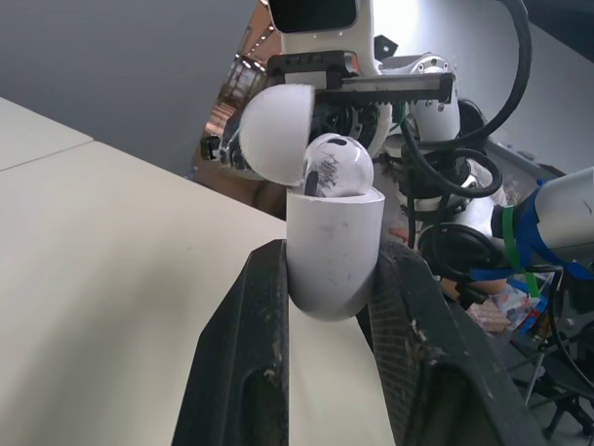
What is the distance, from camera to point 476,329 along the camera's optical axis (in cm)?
6.5

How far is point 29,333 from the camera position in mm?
218

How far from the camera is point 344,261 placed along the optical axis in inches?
3.06

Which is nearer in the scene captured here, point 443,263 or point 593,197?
point 593,197

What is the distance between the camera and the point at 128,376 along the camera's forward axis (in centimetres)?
22.3

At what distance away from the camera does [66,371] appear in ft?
0.68

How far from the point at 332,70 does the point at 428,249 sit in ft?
0.83

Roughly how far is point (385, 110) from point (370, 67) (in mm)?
24

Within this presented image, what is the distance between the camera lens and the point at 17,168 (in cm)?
38.9

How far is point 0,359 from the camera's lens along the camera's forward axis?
7.70 inches

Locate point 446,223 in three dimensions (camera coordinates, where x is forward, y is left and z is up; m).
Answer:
(0.349, -0.135, 0.000)

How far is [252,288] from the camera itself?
0.246 ft

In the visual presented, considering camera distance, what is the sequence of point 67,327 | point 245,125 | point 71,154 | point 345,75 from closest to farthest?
point 245,125, point 345,75, point 67,327, point 71,154

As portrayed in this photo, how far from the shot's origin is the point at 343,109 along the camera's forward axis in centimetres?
16.7

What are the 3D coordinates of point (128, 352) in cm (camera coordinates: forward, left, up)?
(23.8, 10.4, -8.0)

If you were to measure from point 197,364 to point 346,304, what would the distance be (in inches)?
1.30

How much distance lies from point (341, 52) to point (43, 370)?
21.7cm

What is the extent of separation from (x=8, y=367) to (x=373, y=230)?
21.0 cm

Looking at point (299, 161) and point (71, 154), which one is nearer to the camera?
point (299, 161)

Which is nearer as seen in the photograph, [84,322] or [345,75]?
[345,75]

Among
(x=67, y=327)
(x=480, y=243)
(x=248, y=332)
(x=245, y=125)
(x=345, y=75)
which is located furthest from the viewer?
(x=480, y=243)

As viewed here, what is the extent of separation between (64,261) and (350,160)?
0.936 ft

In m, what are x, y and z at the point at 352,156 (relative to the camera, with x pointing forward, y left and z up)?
(0.078, -0.011, 0.013)
